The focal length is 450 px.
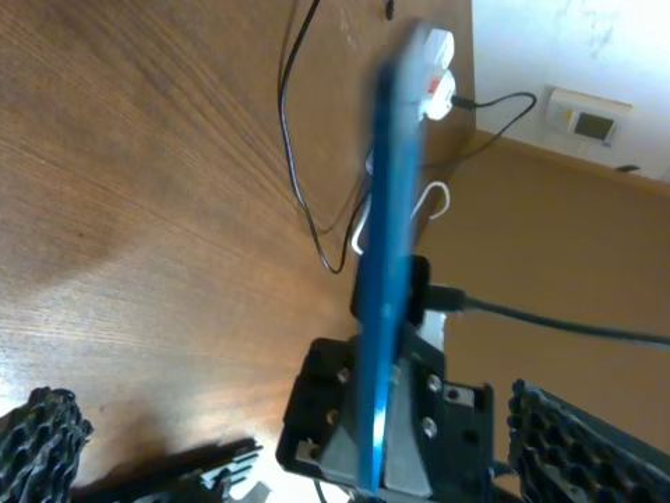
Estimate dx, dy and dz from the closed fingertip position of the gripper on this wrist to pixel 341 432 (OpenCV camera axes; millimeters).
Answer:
(11, 48, 111)

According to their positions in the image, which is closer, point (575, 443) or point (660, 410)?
point (575, 443)

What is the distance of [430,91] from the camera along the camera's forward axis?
1.911 ft

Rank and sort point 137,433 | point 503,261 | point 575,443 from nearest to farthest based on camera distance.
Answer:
point 575,443
point 137,433
point 503,261

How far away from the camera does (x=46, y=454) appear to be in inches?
3.09

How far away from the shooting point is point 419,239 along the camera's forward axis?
1027 millimetres

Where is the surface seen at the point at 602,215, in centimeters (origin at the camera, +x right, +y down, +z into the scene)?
(52.0, -7.0, 92.4)

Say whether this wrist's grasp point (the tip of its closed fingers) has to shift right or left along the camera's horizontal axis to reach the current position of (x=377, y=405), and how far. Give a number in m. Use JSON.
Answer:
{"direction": "right", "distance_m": 0.023}

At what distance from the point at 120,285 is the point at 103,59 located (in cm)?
15.7

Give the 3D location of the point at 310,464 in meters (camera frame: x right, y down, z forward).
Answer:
(-0.012, 0.106, 0.224)

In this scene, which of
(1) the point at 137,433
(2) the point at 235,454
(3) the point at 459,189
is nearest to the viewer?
(1) the point at 137,433

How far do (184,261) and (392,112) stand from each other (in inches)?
12.39

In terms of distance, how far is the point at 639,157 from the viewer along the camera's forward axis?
2.816 feet

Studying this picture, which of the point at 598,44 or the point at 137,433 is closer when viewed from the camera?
the point at 137,433

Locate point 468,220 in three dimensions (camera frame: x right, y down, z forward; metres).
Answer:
(0.289, -0.069, 1.016)

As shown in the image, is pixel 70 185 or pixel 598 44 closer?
pixel 70 185

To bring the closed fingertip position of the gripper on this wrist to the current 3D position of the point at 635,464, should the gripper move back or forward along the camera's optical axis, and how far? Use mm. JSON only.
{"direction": "back", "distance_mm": 29}

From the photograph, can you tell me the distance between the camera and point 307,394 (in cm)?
24.1

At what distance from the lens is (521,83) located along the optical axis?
0.819 metres

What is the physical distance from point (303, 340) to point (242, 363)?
6.15 inches

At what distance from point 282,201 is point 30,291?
0.256 metres

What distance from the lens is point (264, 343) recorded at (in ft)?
1.883

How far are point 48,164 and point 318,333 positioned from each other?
539mm

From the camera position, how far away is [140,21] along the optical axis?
251 mm

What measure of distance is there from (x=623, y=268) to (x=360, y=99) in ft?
2.159

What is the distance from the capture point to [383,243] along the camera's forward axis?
11.1cm

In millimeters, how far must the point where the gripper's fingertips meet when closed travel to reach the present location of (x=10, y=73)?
219
